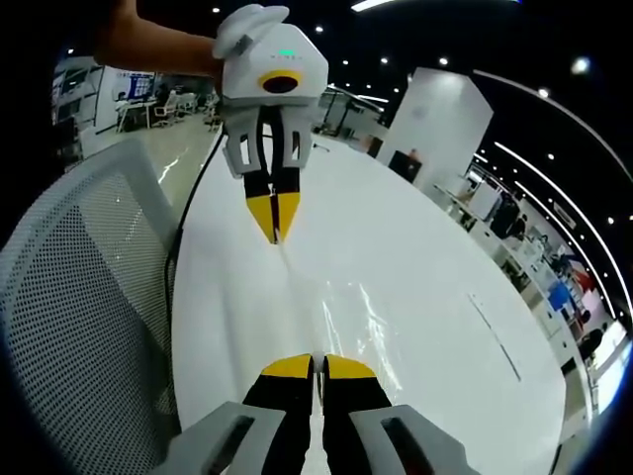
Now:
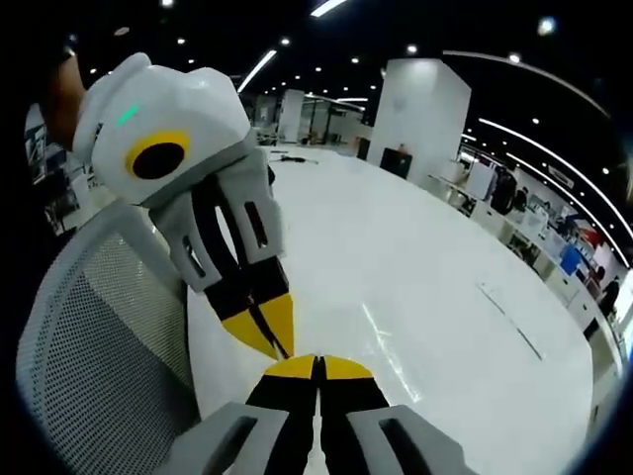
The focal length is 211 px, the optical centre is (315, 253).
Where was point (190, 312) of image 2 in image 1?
[182, 268]
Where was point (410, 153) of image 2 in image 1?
[420, 161]
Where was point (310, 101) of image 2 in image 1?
[330, 92]
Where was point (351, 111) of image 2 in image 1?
[369, 109]
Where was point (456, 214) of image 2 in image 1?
[457, 228]
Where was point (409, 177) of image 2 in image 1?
[416, 183]
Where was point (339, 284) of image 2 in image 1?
[338, 267]
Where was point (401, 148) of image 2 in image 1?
[411, 154]
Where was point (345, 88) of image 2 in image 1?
[368, 86]
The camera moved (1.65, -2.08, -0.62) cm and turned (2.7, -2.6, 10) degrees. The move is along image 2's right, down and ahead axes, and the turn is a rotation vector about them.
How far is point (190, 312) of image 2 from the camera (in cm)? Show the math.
In image 1: (182, 268)
Lens distortion: too large to triangulate
Depth: about 23.8 cm
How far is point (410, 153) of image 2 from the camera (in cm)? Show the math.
In image 1: (420, 161)
Lens distortion: too large to triangulate
Depth: about 234.5 cm
